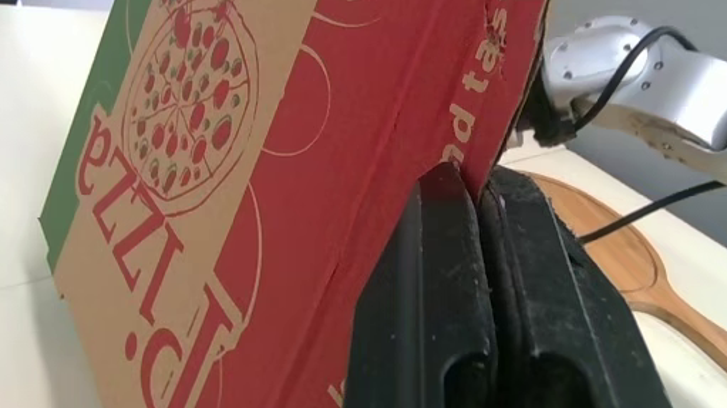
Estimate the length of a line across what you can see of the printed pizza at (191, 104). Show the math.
Real size ~ 7.2 cm
Endpoints: (157, 197), (229, 2)
Apparent size = sqrt((229 - 157)**2 + (197 - 2)**2) = 208 px
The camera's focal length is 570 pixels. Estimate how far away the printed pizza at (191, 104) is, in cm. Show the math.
Depth = focal length * real size / apparent size = 570 * 7.2 / 208 = 19.7 cm
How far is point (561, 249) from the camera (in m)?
0.072
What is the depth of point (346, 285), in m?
0.121
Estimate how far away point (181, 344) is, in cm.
16.6
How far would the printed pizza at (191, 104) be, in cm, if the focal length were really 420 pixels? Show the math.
Depth = focal length * real size / apparent size = 420 * 7.2 / 208 = 14.5 cm
